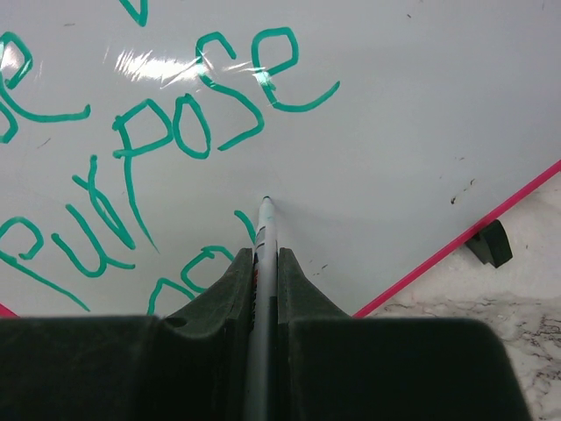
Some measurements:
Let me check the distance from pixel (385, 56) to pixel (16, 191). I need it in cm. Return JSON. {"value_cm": 20}
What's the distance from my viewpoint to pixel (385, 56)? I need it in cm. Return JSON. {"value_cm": 16}
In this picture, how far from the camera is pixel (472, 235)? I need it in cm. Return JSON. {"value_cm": 20}
